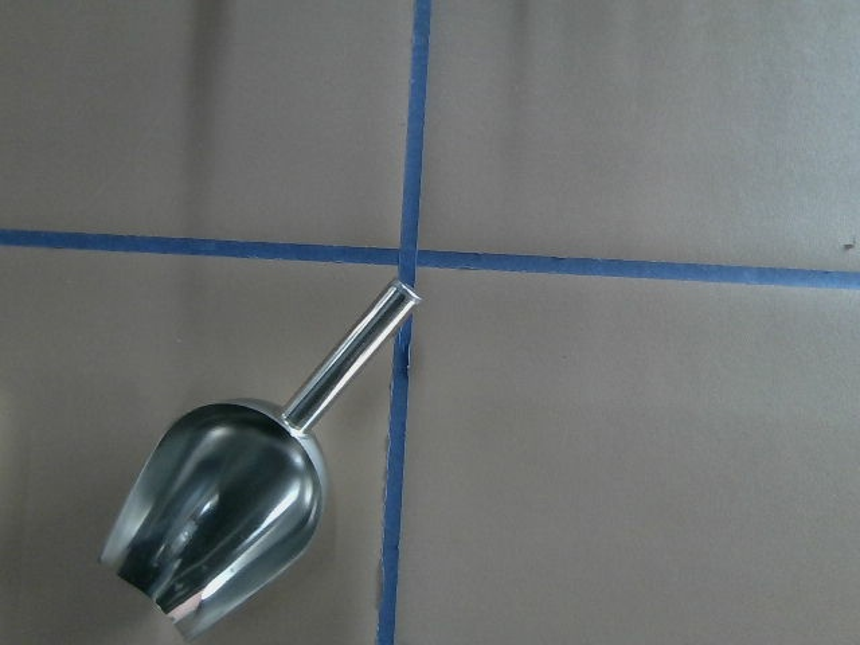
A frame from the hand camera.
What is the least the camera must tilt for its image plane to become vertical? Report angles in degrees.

88 degrees

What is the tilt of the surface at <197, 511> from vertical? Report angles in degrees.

81 degrees

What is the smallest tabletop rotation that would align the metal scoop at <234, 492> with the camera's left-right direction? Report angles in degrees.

47 degrees

